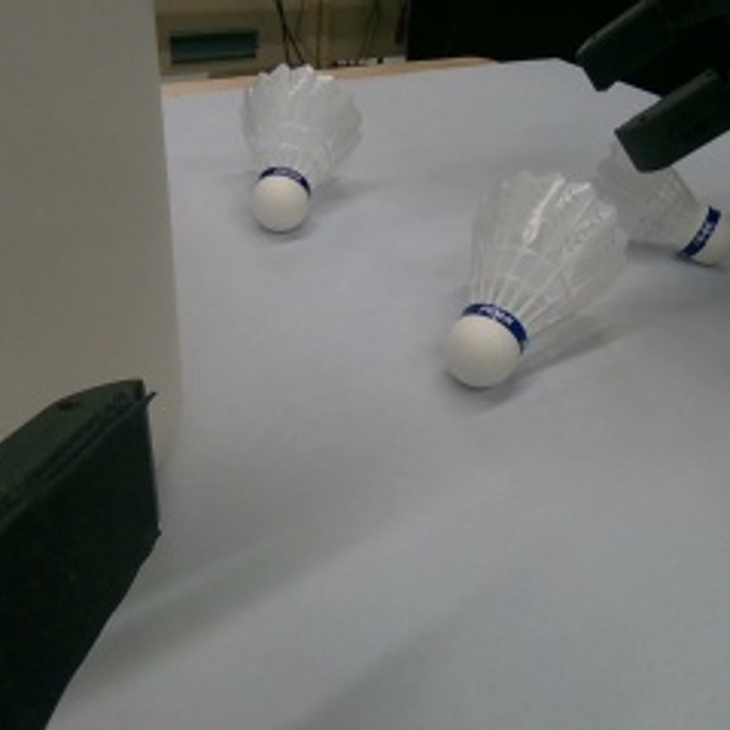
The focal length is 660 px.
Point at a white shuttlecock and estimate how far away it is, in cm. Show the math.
Location: (299, 111)
Edges: (250, 147), (354, 147)
Size in pixels = 354 - 250 = 104 px
Physical size ≈ 5.4 cm
Depth = focal length · physical size / size in pixels = 660 · 5.4 / 104 = 34.3 cm
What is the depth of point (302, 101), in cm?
31.7
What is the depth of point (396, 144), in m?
0.418
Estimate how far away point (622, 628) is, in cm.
16.6
